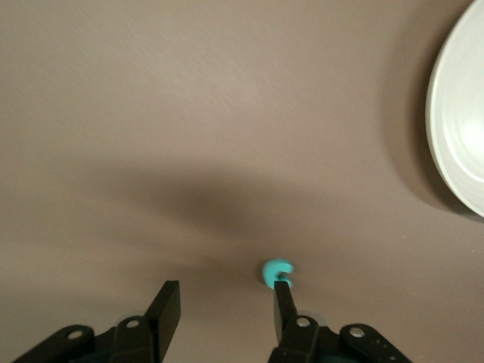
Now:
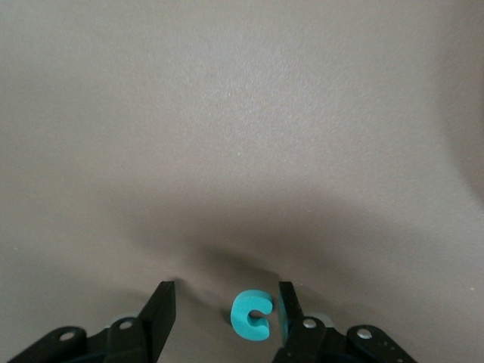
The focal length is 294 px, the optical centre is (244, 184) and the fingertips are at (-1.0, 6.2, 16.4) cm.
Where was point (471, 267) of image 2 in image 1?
[402, 224]
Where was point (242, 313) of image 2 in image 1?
[272, 275]
